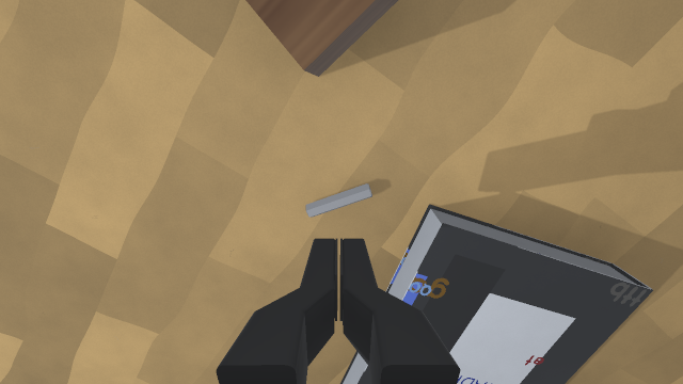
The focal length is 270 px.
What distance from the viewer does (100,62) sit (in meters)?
0.13

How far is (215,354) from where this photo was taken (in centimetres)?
20.3

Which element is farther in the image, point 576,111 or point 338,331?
point 338,331

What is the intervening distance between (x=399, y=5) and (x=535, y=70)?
0.238 feet

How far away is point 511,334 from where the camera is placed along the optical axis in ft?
0.52

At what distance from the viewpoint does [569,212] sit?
0.16 m

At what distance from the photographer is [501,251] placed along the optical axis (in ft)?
0.45

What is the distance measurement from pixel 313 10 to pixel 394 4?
6.1cm

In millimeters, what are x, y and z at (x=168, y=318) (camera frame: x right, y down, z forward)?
(-123, 90, 190)

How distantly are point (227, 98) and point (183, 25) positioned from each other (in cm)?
3.6

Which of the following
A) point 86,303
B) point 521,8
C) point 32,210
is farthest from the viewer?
point 86,303

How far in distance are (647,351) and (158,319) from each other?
0.35 m

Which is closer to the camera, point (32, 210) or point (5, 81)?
point (5, 81)

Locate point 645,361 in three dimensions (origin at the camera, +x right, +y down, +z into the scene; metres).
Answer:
(0.224, 0.125, 0.198)

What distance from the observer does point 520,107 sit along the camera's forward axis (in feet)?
0.45

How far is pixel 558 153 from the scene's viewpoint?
144mm

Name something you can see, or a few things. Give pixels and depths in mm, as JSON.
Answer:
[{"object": "book", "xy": [508, 301], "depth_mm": 150}]

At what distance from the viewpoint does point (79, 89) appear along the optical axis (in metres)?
0.14
